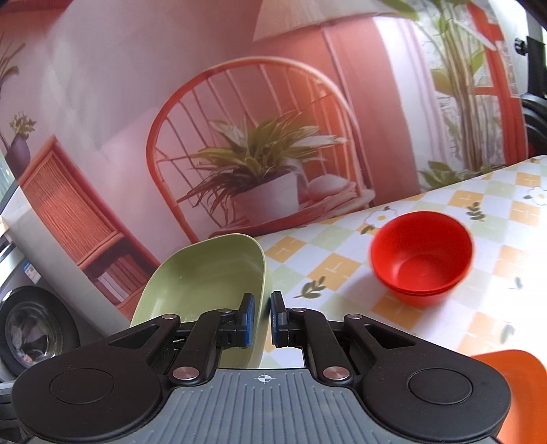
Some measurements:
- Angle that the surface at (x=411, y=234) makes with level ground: 61°
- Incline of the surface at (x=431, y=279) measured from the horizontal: 4°
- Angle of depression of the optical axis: 28°
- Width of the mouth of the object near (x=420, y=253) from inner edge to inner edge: 11.0 cm
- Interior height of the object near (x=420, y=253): 4.6 cm
